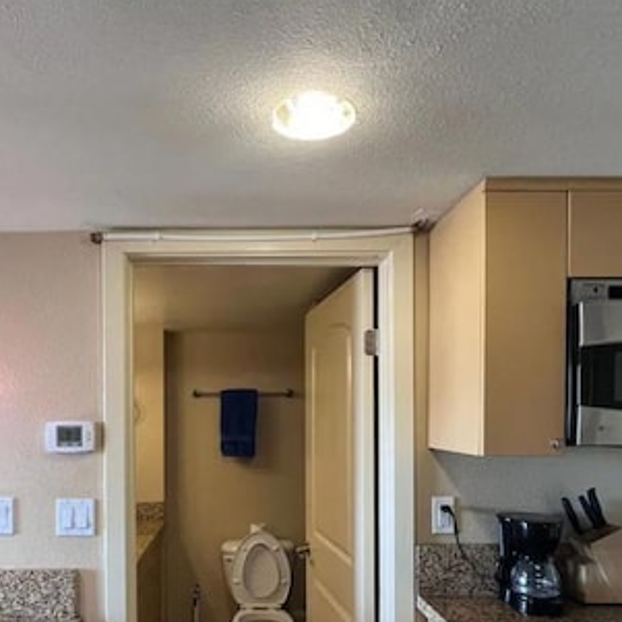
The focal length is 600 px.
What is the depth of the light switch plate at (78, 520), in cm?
188.8
